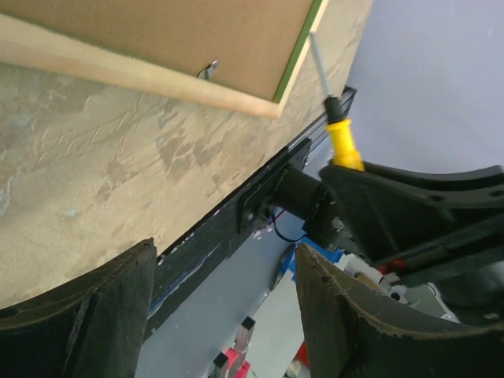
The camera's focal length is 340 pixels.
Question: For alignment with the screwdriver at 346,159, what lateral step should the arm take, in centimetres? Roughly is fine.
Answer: Right by 8 cm

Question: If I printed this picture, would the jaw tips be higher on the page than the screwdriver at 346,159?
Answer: No

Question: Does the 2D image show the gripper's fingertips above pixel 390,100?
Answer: No

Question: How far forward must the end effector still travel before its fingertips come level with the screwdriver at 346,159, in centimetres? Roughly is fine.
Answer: 10 cm

